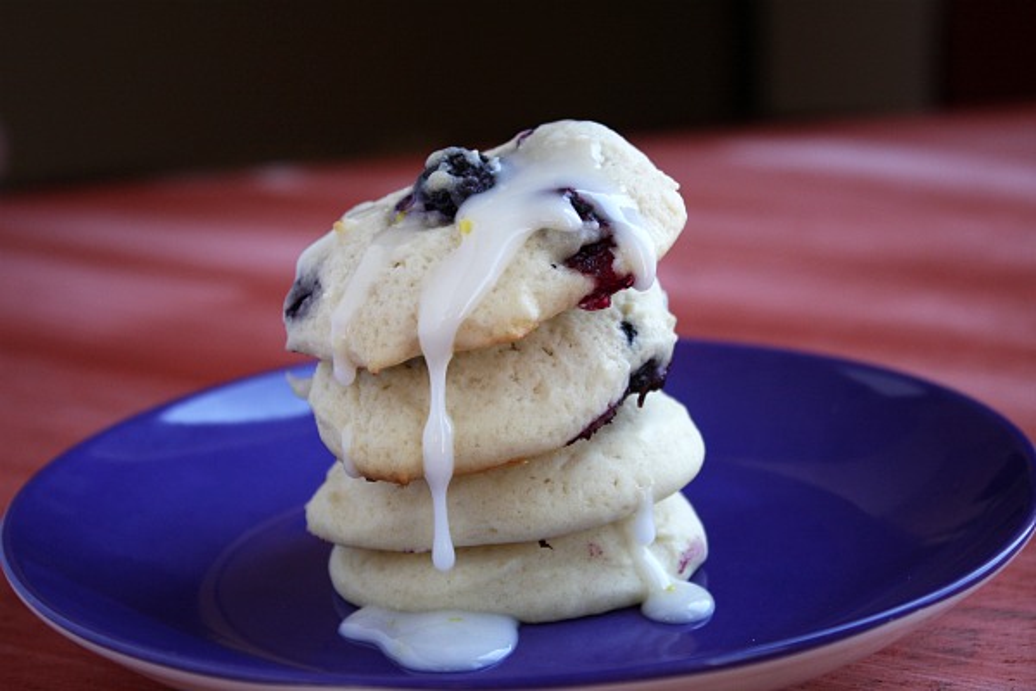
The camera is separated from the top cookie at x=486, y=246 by 13 in.
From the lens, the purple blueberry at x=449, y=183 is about 13 in away.
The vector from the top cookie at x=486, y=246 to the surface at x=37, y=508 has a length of 4 in.
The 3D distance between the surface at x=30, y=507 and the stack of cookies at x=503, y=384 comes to 4 in.
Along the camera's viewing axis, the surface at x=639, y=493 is 13 in out.
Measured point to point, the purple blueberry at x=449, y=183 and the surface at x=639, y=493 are 2 in apart.
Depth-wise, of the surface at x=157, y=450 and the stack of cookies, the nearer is the stack of cookies.
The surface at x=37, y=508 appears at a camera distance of 14 in.
